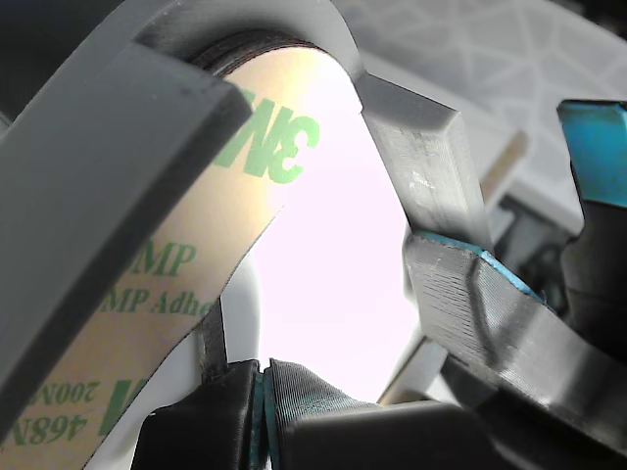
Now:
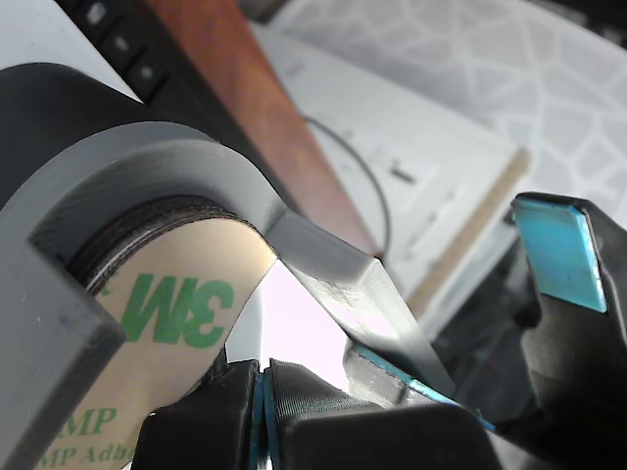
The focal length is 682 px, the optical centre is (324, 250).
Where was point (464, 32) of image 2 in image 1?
[463, 18]
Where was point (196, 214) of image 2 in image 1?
[298, 43]
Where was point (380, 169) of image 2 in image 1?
hidden
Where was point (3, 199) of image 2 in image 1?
[95, 25]
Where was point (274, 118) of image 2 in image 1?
hidden
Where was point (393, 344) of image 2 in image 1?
[460, 220]
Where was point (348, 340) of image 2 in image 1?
[408, 226]
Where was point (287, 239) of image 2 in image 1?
[369, 95]
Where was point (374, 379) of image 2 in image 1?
[441, 256]
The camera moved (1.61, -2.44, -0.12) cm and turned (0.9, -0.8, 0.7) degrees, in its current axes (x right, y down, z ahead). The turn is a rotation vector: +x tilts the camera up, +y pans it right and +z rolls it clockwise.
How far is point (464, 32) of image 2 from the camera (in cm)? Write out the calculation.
Same point in image 1: (463, 18)
Lens distortion: too large to triangulate
Estimated depth ≈ 204.3 cm
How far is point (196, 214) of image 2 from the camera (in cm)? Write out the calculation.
Same point in image 1: (298, 43)
Lens distortion: too large to triangulate
Estimated depth ≈ 9.9 cm
